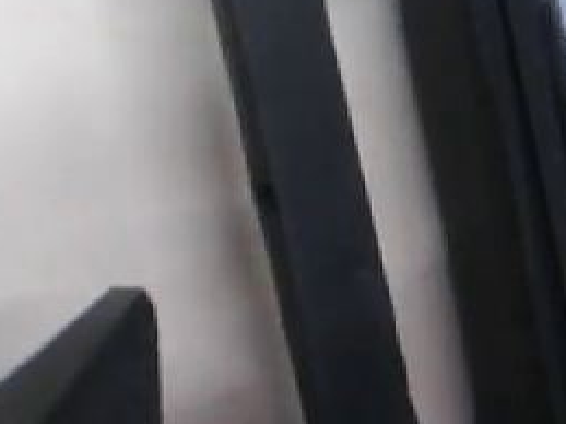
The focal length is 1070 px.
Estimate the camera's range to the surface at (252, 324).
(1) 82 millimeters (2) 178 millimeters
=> (2)
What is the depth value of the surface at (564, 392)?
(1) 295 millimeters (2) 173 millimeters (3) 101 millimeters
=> (2)
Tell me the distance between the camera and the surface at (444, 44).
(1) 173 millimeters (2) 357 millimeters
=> (1)
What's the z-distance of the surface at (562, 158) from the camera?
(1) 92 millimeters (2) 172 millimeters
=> (2)
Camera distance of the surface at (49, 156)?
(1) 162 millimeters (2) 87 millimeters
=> (1)
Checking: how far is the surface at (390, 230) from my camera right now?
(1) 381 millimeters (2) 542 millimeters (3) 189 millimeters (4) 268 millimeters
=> (3)
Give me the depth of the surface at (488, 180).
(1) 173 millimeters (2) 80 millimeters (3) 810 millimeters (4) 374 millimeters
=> (1)
